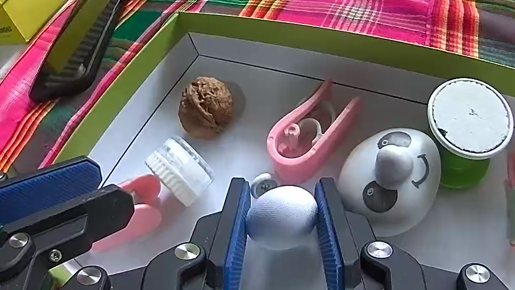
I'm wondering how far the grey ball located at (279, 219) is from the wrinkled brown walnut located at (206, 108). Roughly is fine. 0.06 m.
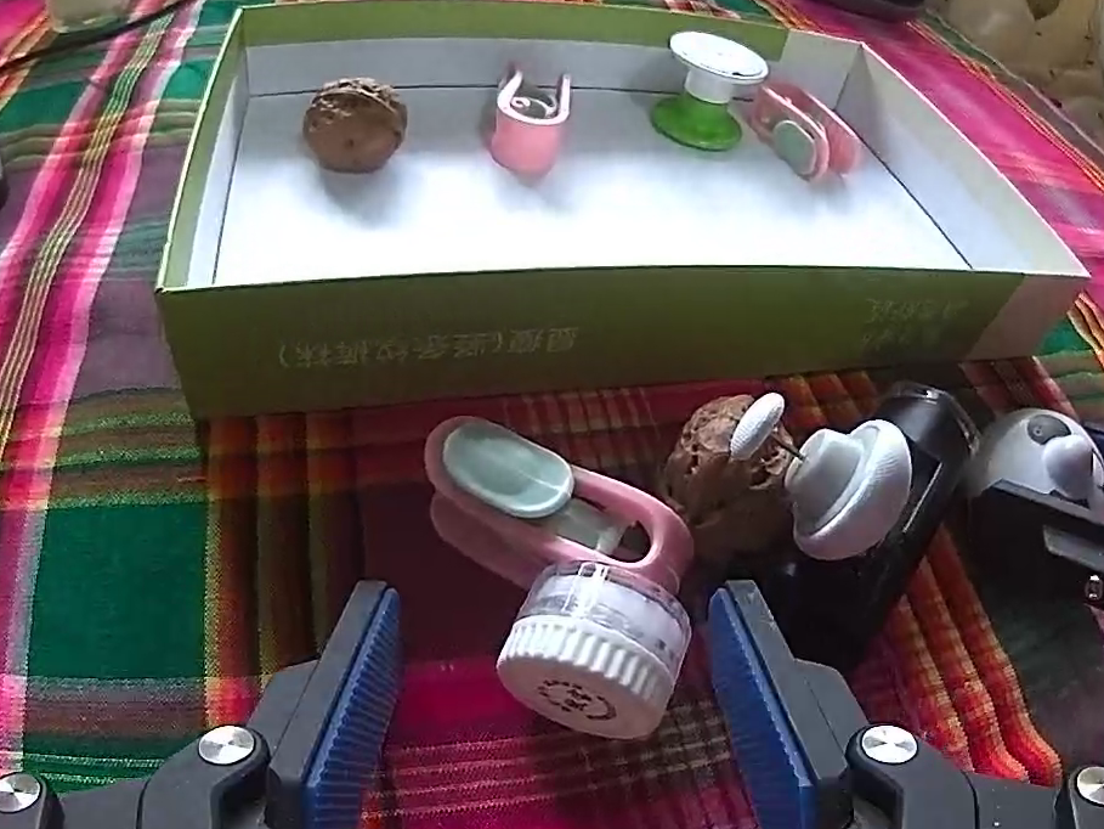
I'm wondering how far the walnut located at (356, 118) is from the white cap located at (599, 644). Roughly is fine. 0.16 m.
